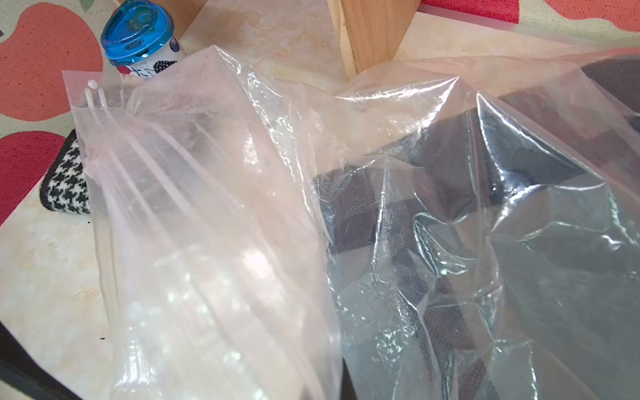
estimated depth of the spot at pixel x=638, y=34: 13.3 inches.
the spot at pixel x=64, y=66 observed depth: 20.3 inches.
camera range to the spot at pixel x=478, y=20: 15.9 inches.
measured depth of the spot at pixel x=403, y=53: 16.2 inches.
